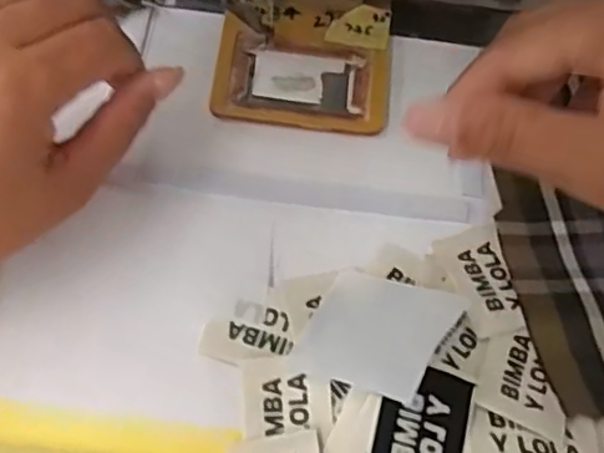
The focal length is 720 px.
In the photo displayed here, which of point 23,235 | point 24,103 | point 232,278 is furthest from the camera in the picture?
point 232,278

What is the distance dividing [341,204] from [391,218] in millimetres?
23

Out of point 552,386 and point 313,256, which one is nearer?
point 552,386

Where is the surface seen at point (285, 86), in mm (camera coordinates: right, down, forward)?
(-8, -67, 343)

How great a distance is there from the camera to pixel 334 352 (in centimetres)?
27.7

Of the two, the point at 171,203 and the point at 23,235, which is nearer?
the point at 23,235

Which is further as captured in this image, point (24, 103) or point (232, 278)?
point (232, 278)

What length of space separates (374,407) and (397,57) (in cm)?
17.8

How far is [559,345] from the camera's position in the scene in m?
0.284

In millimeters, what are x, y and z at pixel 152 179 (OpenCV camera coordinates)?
(-66, -20, 312)

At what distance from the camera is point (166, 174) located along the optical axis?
12.39 inches

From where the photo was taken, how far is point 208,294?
291 mm

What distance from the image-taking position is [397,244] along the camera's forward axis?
30.9 cm

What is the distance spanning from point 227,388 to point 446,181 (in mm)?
134

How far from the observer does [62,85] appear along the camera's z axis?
0.241 metres

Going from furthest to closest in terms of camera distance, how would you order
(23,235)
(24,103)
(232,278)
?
(232,278) → (23,235) → (24,103)

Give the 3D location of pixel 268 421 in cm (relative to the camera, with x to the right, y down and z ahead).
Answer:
(-1.3, 7.3, 26.9)

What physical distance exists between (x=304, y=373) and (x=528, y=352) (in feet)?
0.287

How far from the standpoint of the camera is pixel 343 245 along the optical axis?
308 millimetres

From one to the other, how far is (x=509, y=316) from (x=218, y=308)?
0.382 ft

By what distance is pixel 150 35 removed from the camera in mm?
350

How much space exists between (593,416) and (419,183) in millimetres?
119

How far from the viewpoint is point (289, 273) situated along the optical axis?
299mm
